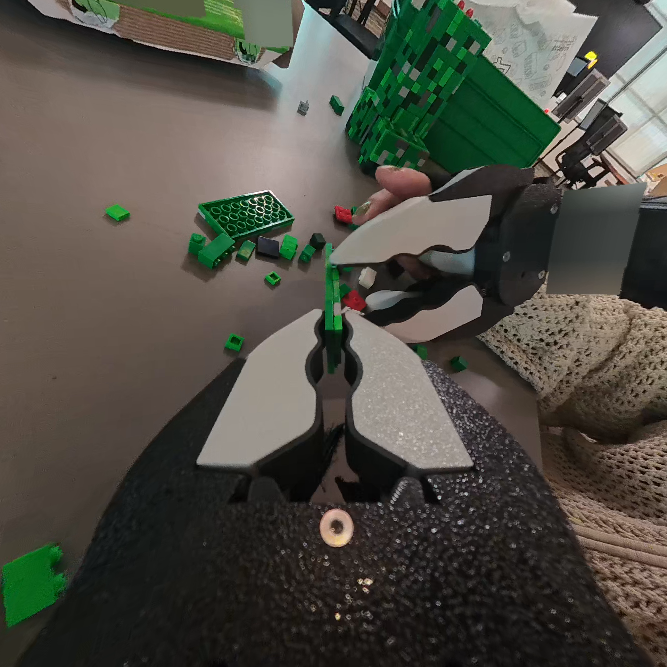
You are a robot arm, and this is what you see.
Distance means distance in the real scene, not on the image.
direct distance the spot at pixel (x=432, y=359)–the spot at pixel (x=518, y=193): 0.127 m.
direct distance the spot at pixel (x=560, y=173)–the spot at pixel (x=660, y=133): 2.061 m.
direct distance the spot at pixel (x=517, y=129)–the spot at pixel (x=225, y=338): 0.519 m.
more remote of the spot at pixel (x=521, y=477) and the spot at pixel (x=432, y=359): The spot at pixel (x=432, y=359).
range to the spot at pixel (x=660, y=133): 4.593 m.
the spot at pixel (x=518, y=193) camera range: 0.154 m.
measured depth of the spot at pixel (x=517, y=129): 0.414 m.
depth difference (the spot at pixel (x=560, y=173) farther than the spot at pixel (x=225, y=338)): 4.166 m.
